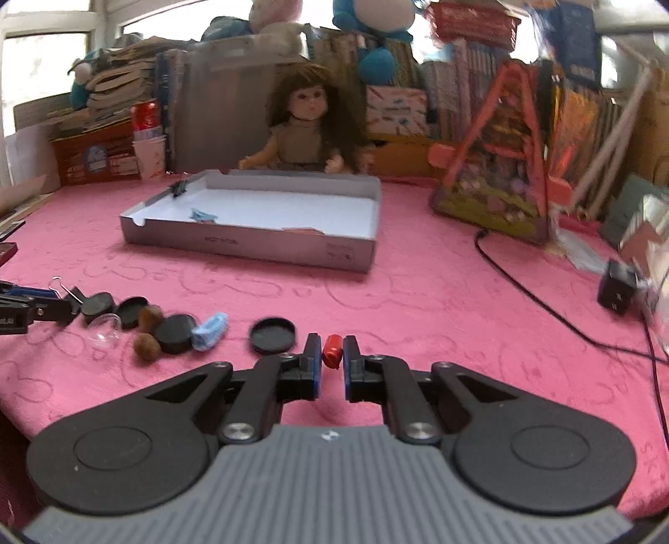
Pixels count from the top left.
Query: please estimate depth for pixel x=537, y=185
Result: 34 cm
Query: Check which of pixel x=326, y=284 and pixel x=187, y=45 is farther from the camera.
Result: pixel x=187, y=45
Query: Pixel x=451, y=422 or pixel x=445, y=286, farther from camera?
Result: pixel x=445, y=286
Query: which is nearer, pixel x=321, y=402 or pixel x=134, y=129
Result: pixel x=321, y=402
Query: Give an estimate of the distance between pixel x=321, y=402 and pixel x=134, y=129.
Result: 64 cm
